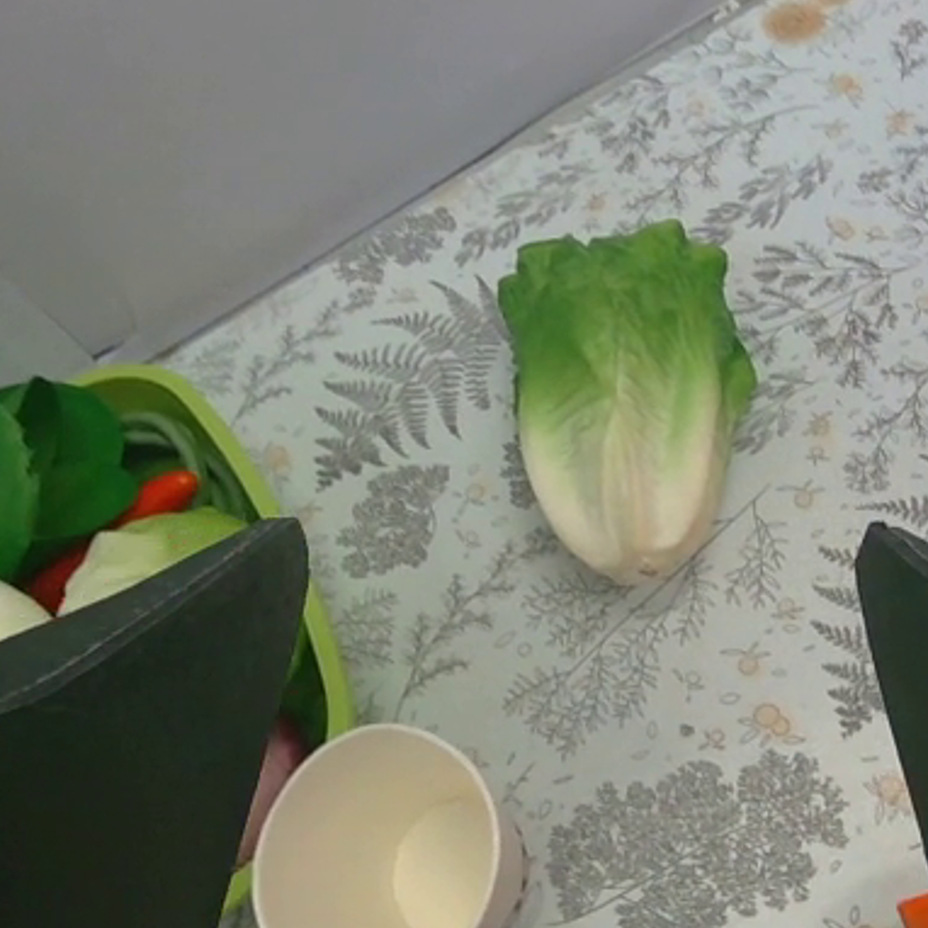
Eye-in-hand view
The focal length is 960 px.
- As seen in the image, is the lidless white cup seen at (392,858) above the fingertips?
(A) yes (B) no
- B
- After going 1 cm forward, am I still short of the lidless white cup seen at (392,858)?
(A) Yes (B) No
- A
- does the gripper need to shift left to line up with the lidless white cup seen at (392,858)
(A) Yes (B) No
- A
